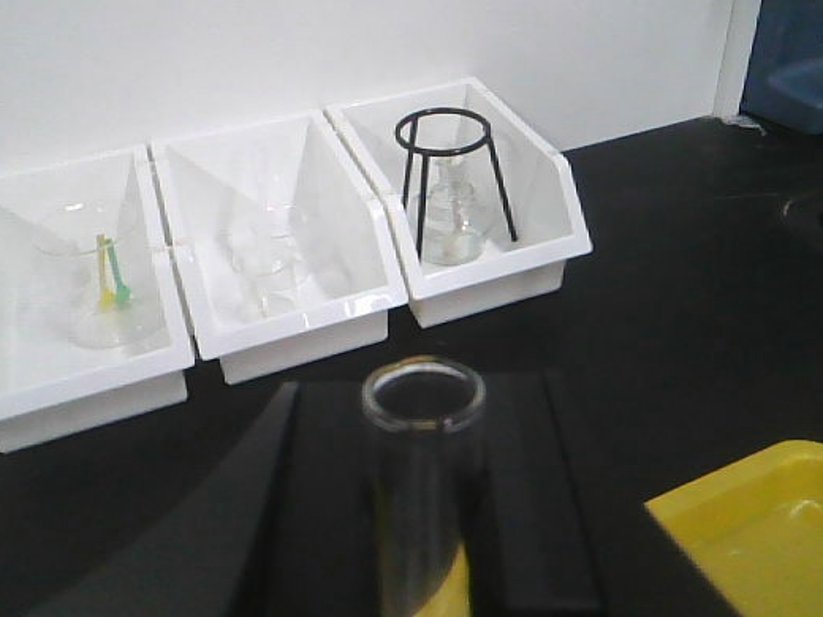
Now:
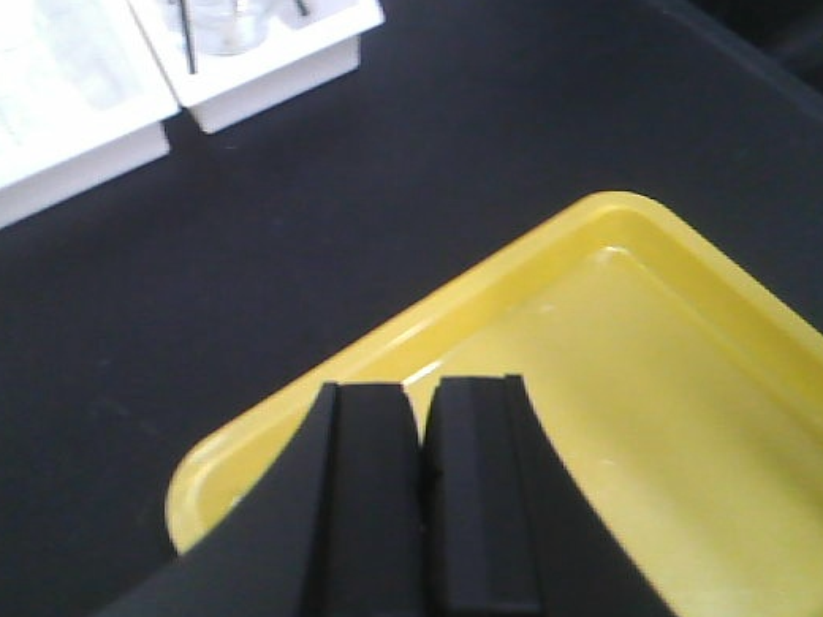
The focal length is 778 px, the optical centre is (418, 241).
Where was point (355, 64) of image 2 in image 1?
[557, 285]
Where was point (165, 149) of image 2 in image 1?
[384, 335]
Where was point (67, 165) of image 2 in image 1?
[306, 336]
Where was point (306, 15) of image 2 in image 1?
[516, 240]
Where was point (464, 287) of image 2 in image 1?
[654, 507]
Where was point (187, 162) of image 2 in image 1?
[400, 350]
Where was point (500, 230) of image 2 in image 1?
[689, 461]
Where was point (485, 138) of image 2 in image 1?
[676, 371]
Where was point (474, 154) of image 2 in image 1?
[665, 384]
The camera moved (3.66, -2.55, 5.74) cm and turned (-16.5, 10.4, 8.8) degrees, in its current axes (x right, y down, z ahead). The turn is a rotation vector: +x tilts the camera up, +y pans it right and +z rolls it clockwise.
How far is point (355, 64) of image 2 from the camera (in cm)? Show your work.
Same point in image 1: (557, 285)
Lens distortion: small
With the camera's turn undone = (557, 285) rotated by (16.5, -10.4, -8.8) degrees = (403, 48)
Shift in x = 403 - 355 = 48 px
Pixels from centre = 403 - 418 = -15 px
Depth = (focal length * move right - pixels from centre * move ahead) / shift = (778 * 3.66 - (-15) * 5.74) / 48 = (2847.48 - (-86.1)) / 48 = 2933.58 / 48 = 61.1 cm
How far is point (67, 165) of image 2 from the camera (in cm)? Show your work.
Same point in image 1: (306, 336)
Lens distortion: small
With the camera's turn undone = (306, 336) rotated by (16.5, -10.4, -8.8) degrees = (154, 138)
Shift in x = 154 - 67 = 87 px
Pixels from centre = 154 - 418 = -264 px
Depth = (focal length * move right - pixels from centre * move ahead) / shift = (778 * 3.66 - (-264) * 5.74) / 87 = (2847.48 - (-1515.36)) / 87 = 4362.84 / 87 = 50.1 cm
